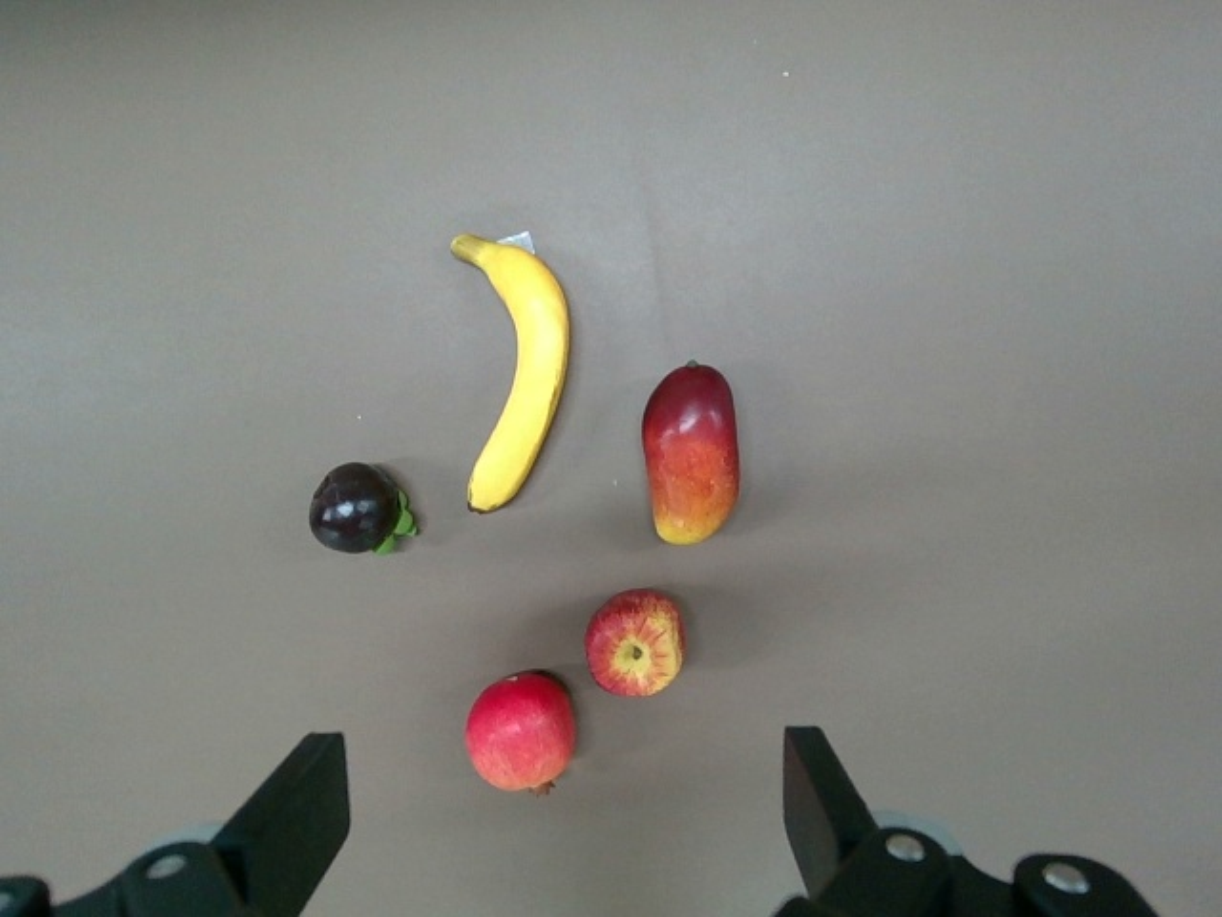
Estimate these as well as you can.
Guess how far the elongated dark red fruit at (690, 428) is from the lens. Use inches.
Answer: 19 inches.
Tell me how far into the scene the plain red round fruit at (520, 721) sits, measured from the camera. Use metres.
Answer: 0.50 metres.
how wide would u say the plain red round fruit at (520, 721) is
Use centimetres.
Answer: 8 centimetres.
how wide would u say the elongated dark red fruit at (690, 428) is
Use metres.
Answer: 0.06 metres.
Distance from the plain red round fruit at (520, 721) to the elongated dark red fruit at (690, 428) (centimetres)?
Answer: 23 centimetres.
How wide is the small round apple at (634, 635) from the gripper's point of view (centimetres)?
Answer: 7 centimetres.
